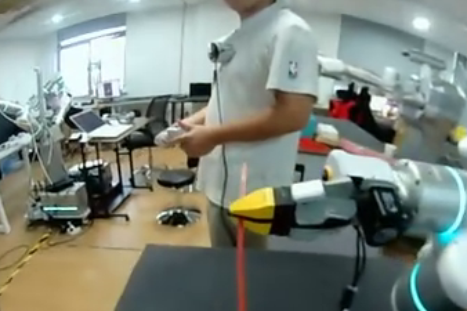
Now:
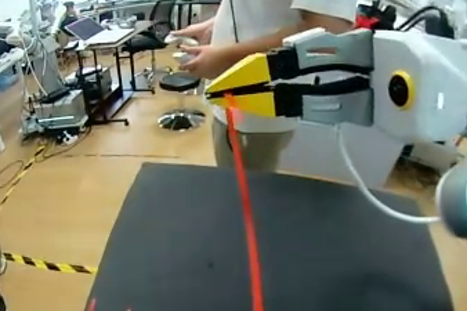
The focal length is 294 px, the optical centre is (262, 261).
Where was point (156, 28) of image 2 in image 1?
[152, 125]
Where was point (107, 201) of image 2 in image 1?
[109, 291]
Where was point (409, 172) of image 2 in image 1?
[400, 246]
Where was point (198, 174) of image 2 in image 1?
[197, 252]
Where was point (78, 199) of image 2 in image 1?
[81, 288]
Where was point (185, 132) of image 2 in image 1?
[183, 227]
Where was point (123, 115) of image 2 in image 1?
[124, 210]
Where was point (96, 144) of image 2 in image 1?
[98, 236]
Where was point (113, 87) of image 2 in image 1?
[114, 183]
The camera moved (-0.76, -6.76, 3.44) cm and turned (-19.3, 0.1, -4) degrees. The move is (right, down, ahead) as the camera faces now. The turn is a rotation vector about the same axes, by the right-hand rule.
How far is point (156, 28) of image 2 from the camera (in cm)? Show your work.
In image 1: (152, 125)
Lens distortion: too large to triangulate
Depth by eye ≈ 188.1 cm
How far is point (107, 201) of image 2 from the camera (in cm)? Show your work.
In image 1: (109, 291)
Lens distortion: too large to triangulate
Depth by eye ≈ 152.9 cm
